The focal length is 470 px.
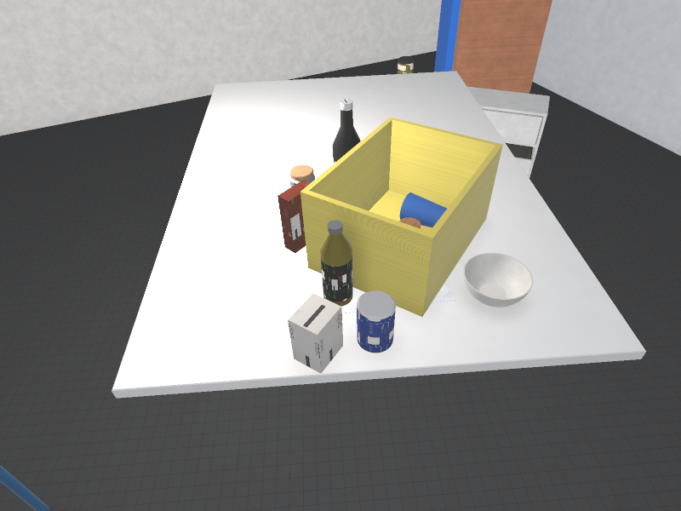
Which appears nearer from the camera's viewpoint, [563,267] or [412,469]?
[563,267]

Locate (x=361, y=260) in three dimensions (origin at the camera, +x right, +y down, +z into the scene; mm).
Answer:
(45, 10, 1001)

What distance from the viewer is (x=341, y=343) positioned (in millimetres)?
939

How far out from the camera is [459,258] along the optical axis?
1.12 metres

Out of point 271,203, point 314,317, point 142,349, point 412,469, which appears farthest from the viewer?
point 412,469

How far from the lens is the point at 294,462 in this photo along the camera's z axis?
161.4 cm

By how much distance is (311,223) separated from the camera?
101.9 cm

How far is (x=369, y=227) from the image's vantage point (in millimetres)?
929

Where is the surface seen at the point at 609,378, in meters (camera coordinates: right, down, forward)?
(1.047, 0.480, 1.822)

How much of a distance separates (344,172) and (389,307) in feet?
1.21

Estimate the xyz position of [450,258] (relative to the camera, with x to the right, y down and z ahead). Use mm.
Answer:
(246, 7, 1042)

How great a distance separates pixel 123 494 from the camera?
5.085 feet

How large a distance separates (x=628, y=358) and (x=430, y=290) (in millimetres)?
411

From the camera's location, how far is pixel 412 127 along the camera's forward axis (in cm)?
119.3

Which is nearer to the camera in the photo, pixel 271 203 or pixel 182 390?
pixel 182 390

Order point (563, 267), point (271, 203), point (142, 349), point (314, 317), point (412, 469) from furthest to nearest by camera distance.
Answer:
point (412, 469) → point (271, 203) → point (563, 267) → point (142, 349) → point (314, 317)

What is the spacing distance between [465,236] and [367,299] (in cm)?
33.7

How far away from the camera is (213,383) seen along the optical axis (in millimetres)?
896

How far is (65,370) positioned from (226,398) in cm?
70.4

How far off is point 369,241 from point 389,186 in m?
0.44

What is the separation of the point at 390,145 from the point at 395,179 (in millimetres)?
105

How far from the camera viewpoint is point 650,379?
71.40 inches
